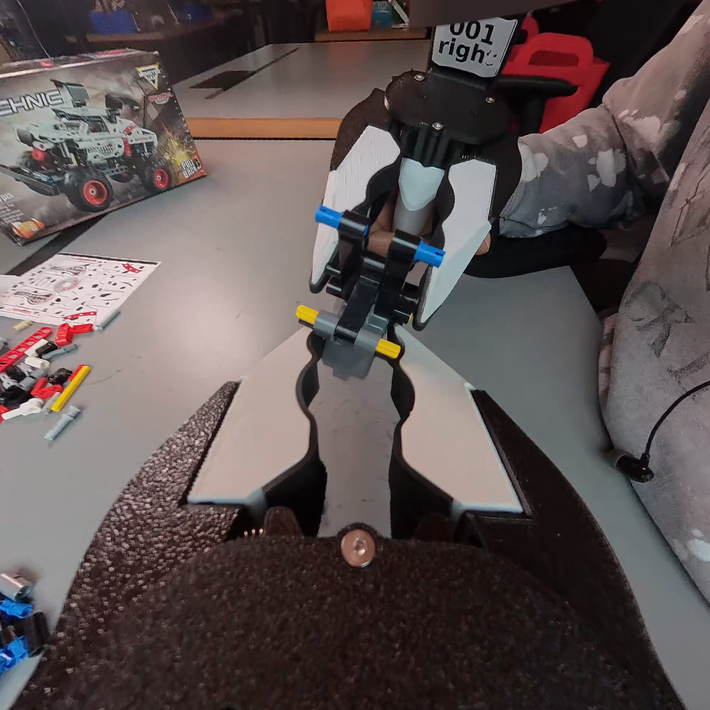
- Measure how far the assembly at (365,292) and point (218,62) are from each other.
A. 252.3 centimetres B. 406.2 centimetres
- B
- Determine whether the assembly at (365,292) or point (46,66) is closer to the camera.
A. point (46,66) B. the assembly at (365,292)
- B
- The sticker sheet at (73,284) is how far from the camera?
A. 10.2 centimetres B. 5.8 centimetres C. 31.5 centimetres D. 17.9 centimetres
- C
- What is the depth value of point (676,228)?
A. 18.7 centimetres B. 134.7 centimetres C. 36.1 centimetres D. 69.7 centimetres
- A
- Could you estimate how much farther point (584,483) is from the camera than point (491,483)?
A. 18.2 centimetres B. 11.1 centimetres
- B
- Tell me the depth offset from point (431,345) to point (148,188).
A. 18.5 centimetres B. 3.8 centimetres C. 6.4 centimetres D. 10.9 centimetres
- A
- Point (218,62) is how far from the camera?
A. 281.3 centimetres B. 508.4 centimetres
- A
- How far is the sticker sheet at (73,284) from point (491,483)?
A. 20.6 centimetres B. 42.5 centimetres
- B
